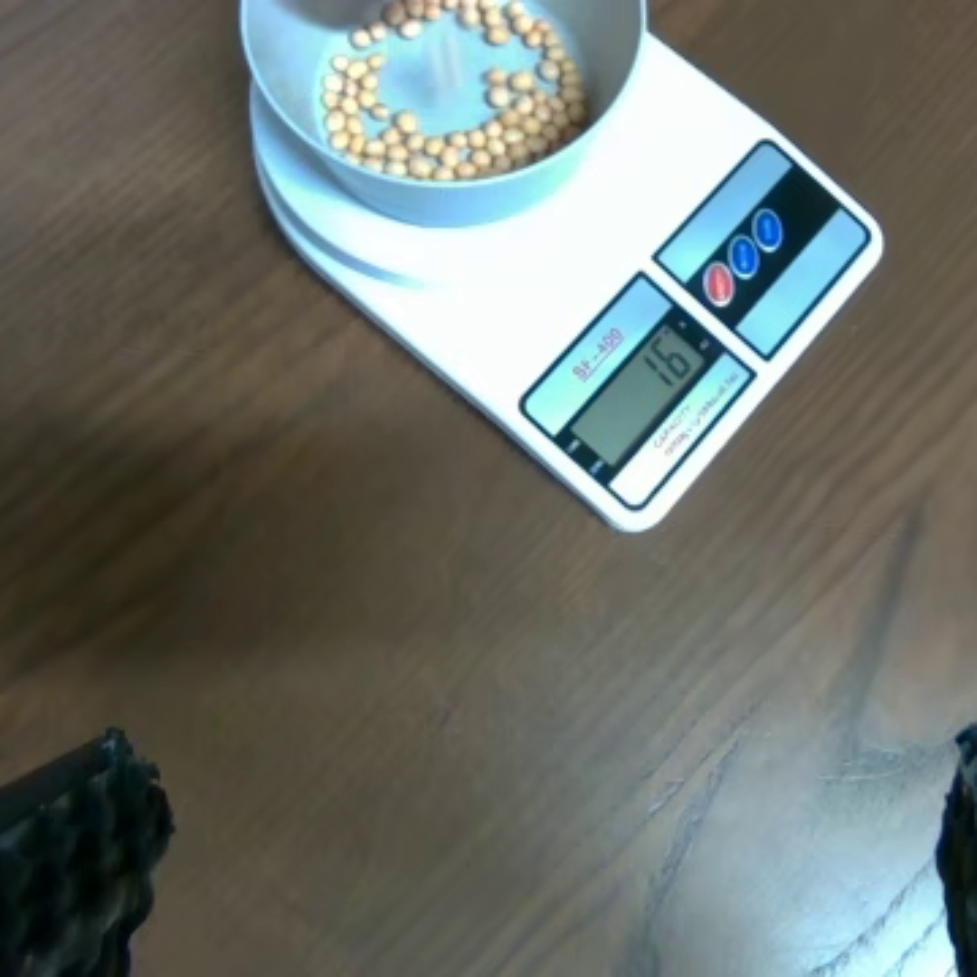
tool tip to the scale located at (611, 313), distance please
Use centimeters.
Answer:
Around 23.4 cm
